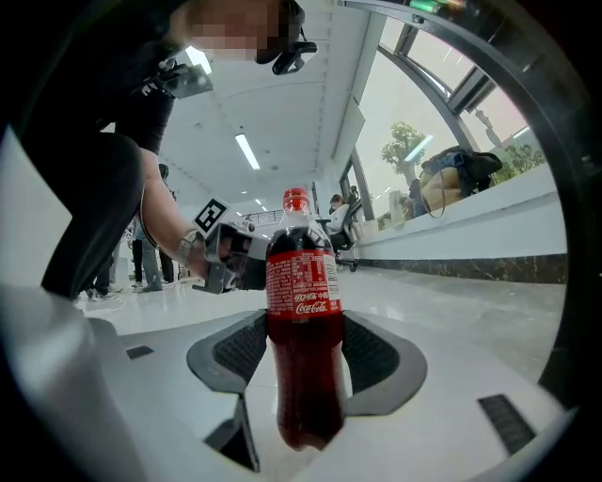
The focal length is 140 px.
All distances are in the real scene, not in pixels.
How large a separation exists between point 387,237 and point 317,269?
4.452 ft

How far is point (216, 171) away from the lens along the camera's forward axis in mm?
3148

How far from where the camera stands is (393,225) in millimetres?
1039

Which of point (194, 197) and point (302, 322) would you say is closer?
point (302, 322)

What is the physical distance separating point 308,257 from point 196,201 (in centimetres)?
537.4

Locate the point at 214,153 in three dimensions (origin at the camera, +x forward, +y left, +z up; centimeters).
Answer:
(260.3, 197.4, 195.4)

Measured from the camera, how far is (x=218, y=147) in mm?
2468

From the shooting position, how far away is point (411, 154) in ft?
3.400

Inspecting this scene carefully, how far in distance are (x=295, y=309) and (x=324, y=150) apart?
3.568m

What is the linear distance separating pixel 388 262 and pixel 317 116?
111.54 inches

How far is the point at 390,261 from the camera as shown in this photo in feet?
3.997

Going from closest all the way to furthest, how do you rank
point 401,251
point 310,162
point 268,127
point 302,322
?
point 302,322 → point 401,251 → point 268,127 → point 310,162

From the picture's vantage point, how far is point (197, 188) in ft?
11.450

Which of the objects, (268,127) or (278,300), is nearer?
(278,300)

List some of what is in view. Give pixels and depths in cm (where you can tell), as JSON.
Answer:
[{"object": "soda bottle", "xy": [301, 312], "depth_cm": 9.4}, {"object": "ceiling", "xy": [283, 95]}]

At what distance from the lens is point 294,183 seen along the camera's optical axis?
13.869 ft

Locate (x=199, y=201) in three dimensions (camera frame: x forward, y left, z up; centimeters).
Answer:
(402.6, 341.0, 129.1)

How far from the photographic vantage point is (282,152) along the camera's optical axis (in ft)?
10.056
